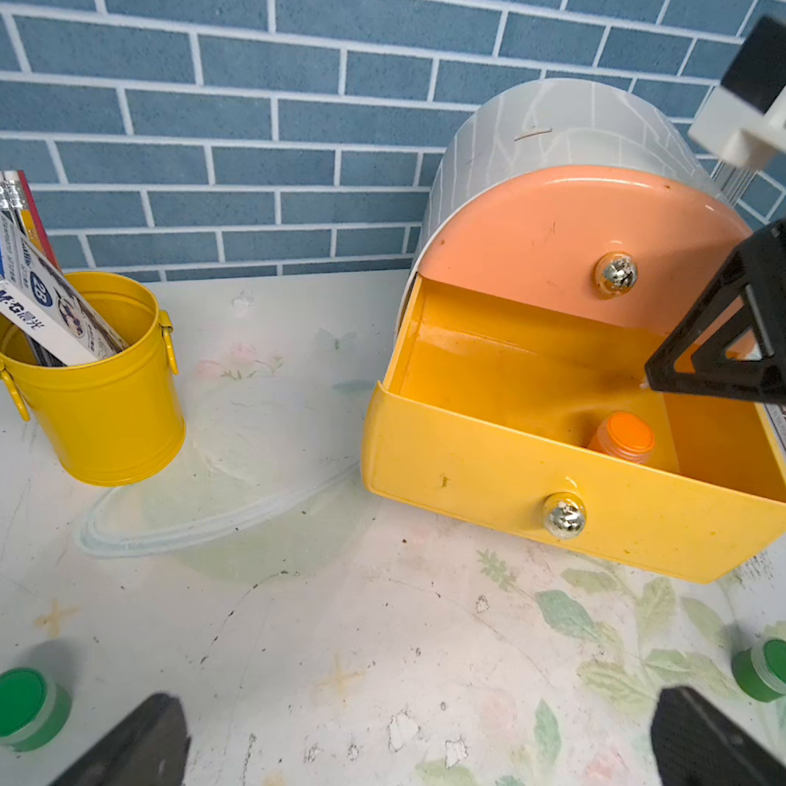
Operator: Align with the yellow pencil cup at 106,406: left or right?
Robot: Left
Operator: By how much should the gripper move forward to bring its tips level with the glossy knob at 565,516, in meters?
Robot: 0.139 meters
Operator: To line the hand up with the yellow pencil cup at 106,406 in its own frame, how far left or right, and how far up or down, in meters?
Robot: Left: 0.205 meters / down: 0.052 meters
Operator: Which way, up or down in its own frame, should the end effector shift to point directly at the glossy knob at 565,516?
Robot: Down
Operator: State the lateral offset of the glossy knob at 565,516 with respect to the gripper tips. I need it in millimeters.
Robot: Right: 74 millimeters
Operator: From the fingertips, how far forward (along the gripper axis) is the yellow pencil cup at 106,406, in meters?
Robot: 0.230 meters
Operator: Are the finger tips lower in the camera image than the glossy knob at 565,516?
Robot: Yes
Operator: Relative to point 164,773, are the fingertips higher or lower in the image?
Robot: Higher
